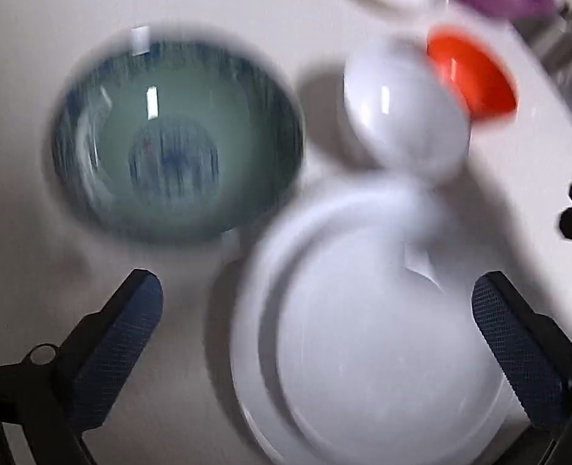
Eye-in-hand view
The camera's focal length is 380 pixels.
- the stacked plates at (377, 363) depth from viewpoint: 24.1 centimeters
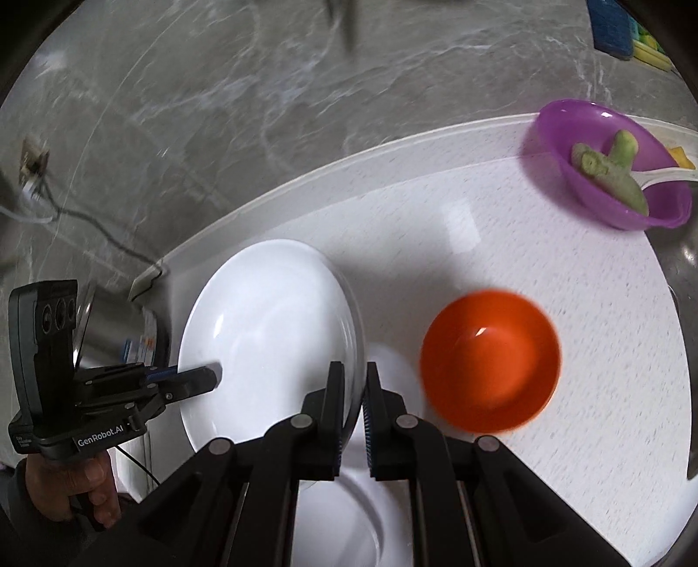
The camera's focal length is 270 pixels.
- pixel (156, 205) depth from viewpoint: 35.6 centimeters
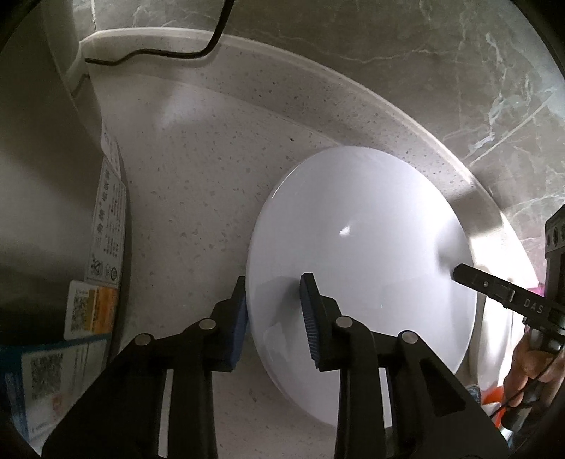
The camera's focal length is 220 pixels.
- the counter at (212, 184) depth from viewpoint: 14.5 centimeters
